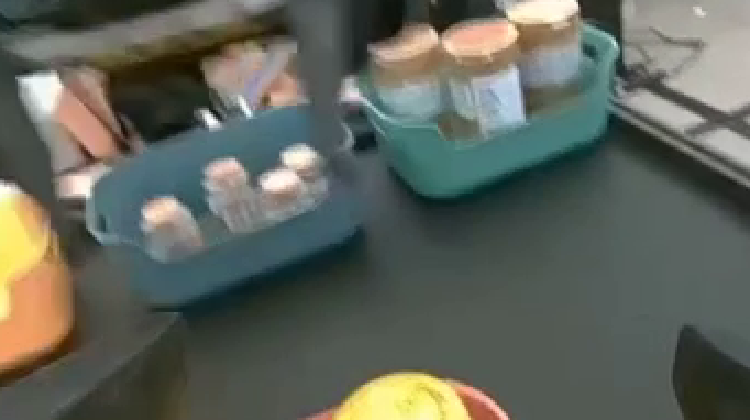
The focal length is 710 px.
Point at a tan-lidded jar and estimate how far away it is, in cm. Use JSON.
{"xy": [407, 53], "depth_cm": 56.9}
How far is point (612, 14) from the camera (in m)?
2.682
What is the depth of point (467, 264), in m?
0.508
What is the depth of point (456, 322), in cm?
45.8
